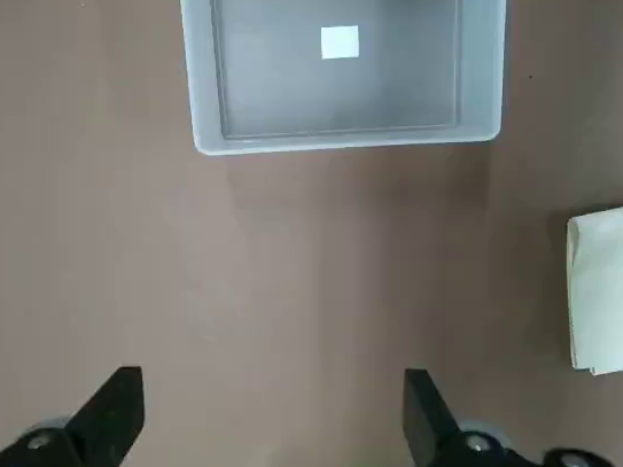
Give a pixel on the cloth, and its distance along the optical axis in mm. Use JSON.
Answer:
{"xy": [618, 288], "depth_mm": 593}

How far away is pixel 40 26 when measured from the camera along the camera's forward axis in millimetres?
527

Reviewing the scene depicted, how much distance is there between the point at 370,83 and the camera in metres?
0.55

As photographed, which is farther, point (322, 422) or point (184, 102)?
point (322, 422)

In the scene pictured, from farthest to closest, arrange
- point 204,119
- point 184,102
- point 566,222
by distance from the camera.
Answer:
1. point 566,222
2. point 184,102
3. point 204,119

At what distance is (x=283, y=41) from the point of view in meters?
0.54

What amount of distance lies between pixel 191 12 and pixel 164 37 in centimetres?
8.9

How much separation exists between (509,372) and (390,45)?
472mm

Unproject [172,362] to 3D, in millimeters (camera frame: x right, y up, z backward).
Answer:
(-196, -182, -624)

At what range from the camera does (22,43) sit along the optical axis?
531 millimetres

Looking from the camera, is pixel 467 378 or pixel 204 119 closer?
pixel 204 119

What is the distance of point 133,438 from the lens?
0.430 ft

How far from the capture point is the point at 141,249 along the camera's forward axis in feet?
1.93

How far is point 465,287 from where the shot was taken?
0.60m

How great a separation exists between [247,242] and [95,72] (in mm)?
283

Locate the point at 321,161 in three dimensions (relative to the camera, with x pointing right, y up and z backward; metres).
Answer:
(0.013, 0.092, -0.569)

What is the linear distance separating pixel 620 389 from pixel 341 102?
0.56 metres

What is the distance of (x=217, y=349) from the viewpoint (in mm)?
621
